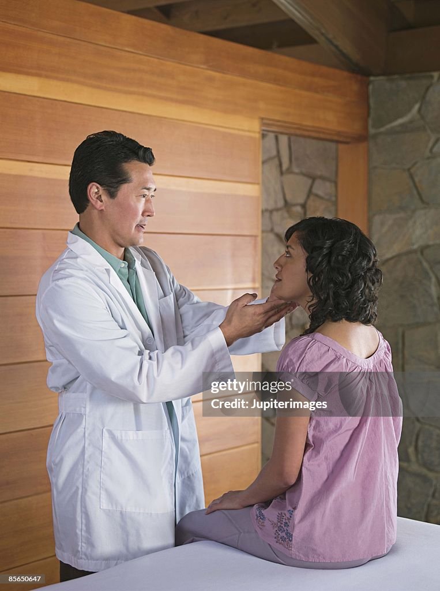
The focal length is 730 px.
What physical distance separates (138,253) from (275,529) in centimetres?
87

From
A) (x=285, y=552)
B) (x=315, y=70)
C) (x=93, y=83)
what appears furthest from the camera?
(x=315, y=70)

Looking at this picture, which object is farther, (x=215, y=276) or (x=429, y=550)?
(x=215, y=276)

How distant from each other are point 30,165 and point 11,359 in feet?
2.06

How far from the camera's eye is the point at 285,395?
5.42 feet

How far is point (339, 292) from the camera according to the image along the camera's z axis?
1.74 metres

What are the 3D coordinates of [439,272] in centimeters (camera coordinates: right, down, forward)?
(106, -11, 354)

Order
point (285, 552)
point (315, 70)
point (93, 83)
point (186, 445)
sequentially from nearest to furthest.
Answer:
point (285, 552) < point (186, 445) < point (93, 83) < point (315, 70)

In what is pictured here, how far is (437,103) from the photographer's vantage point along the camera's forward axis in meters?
3.51

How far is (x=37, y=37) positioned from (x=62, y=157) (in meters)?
0.39

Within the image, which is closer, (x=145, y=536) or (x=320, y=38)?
(x=145, y=536)

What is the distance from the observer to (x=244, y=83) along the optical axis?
3.07m

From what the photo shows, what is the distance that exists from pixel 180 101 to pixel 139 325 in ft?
3.94

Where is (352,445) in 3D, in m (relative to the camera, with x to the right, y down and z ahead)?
(0.31, 0.35, 1.69)

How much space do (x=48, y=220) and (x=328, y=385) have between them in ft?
3.94

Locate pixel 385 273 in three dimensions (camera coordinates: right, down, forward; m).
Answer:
(0.83, -0.11, 3.69)

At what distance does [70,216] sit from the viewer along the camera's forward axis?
98.0 inches

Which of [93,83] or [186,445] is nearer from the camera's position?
[186,445]

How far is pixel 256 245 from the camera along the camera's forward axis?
315 cm

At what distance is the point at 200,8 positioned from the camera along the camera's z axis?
366cm

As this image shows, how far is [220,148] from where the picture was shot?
298 cm

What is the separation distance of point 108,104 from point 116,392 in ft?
4.04

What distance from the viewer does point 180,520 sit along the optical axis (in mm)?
1992
